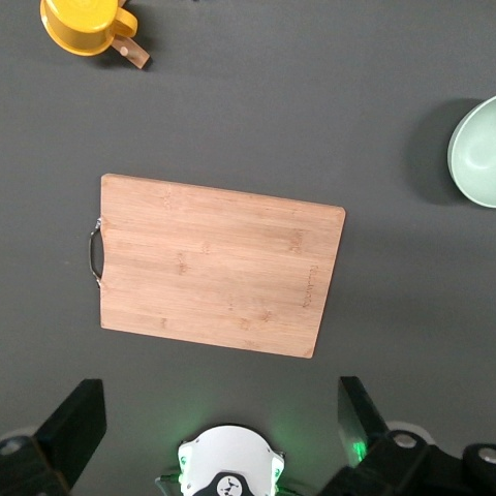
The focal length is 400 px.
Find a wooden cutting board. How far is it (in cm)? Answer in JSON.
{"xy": [209, 266], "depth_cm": 57.1}
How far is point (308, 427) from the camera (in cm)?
67.6
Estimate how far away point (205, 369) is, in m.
0.645
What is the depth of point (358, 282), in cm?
58.1
